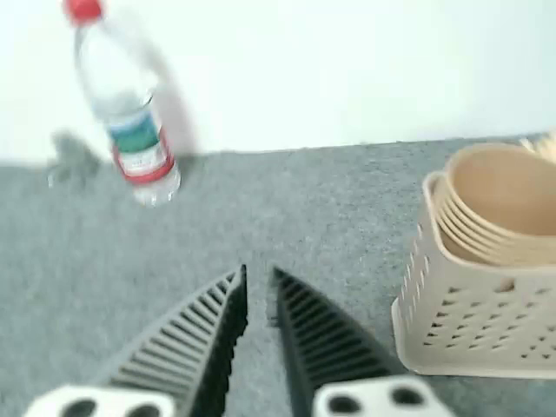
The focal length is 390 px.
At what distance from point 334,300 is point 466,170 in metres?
0.174

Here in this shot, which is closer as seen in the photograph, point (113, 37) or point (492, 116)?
point (113, 37)

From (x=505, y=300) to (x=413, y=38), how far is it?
0.318 metres

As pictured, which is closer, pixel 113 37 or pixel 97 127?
pixel 113 37

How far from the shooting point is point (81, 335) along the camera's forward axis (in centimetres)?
37.7

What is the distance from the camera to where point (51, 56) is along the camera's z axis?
47.3 centimetres

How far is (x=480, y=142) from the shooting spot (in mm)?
512

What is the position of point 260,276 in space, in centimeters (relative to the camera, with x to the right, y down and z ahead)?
(-1.6, 6.8, 40.1)

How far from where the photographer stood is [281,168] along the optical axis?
517 mm

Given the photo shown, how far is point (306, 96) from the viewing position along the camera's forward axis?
49.9cm

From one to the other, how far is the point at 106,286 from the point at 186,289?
0.088 meters

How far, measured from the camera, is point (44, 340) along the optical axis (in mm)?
377

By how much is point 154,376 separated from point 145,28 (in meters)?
0.453

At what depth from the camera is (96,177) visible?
0.539 meters

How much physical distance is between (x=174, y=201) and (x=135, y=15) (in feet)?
0.699

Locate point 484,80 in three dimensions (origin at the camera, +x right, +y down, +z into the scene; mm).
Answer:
(249, -155, 472)

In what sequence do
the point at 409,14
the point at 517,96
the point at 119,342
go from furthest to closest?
1. the point at 517,96
2. the point at 409,14
3. the point at 119,342

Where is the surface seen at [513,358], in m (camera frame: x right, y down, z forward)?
(0.181, 0.113, 0.300)

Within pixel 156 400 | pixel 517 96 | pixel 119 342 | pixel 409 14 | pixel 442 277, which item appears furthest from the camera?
pixel 517 96

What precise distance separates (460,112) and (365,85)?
131 mm

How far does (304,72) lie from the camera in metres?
0.477

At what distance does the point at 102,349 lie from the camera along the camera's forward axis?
36.4 centimetres

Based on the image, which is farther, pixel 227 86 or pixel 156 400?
pixel 227 86
